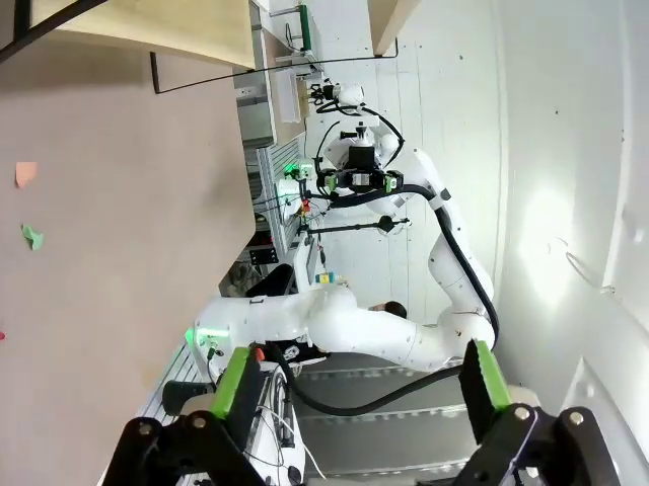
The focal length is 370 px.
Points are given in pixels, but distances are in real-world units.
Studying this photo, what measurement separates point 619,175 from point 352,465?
264.7cm

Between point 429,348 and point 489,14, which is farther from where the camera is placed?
point 489,14

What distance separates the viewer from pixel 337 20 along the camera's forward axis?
9.208ft

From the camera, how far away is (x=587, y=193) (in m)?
1.930

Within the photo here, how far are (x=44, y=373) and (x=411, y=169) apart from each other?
796 millimetres

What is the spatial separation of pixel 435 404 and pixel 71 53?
125.01 inches

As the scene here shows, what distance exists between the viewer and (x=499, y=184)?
323.5cm

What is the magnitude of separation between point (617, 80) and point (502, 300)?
8.417ft

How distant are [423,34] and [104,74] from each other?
3.192 meters

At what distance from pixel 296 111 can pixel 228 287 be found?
4.836ft

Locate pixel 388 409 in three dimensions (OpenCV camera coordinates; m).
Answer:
(0.542, 1.360, 2.865)

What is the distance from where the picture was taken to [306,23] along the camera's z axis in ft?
5.061

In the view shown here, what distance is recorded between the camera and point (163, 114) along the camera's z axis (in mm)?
510

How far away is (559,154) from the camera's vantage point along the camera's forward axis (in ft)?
7.263

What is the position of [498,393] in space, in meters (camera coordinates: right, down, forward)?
(0.053, 0.044, 0.098)

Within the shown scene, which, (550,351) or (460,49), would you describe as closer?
(550,351)

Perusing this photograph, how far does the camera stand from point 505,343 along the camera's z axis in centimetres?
342.8

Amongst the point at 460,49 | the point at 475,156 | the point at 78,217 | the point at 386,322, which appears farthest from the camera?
the point at 475,156

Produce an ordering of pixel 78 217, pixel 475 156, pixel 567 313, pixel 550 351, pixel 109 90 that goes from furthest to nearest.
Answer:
pixel 475 156, pixel 550 351, pixel 567 313, pixel 109 90, pixel 78 217

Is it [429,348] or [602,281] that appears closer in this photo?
[429,348]

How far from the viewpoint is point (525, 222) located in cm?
288.3

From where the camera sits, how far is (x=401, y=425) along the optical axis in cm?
268.5

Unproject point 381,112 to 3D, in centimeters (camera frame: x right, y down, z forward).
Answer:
(51.3, -121.9, 312.1)
